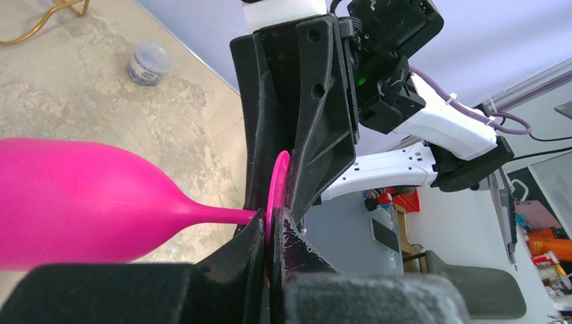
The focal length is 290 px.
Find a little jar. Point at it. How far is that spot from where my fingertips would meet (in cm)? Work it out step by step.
Where the fingertips would meet: at (275, 213), depth ≈ 14.8 cm
Little jar: at (148, 61), depth ≈ 48.2 cm
Ahead = object depth - fingertip depth = 48.2 - 14.8 = 33.4 cm
Right of the fingertips ≈ -22.9 cm
Down from the fingertips ≈ -19.8 cm
Distance = sqrt(ahead^2 + right^2 + down^2) = sqrt(33.4^2 + (-22.9)^2 + (-19.8)^2) = 45.1 cm
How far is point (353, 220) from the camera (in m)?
0.81
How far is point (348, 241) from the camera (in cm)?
74.7
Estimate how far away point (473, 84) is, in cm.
64.2
